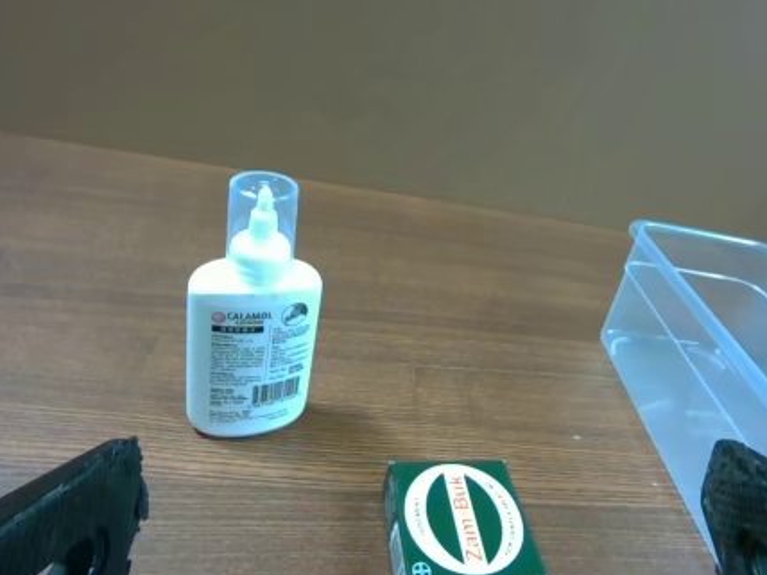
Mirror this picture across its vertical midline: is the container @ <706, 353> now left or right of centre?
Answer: left
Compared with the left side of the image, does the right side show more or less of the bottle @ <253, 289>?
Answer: less
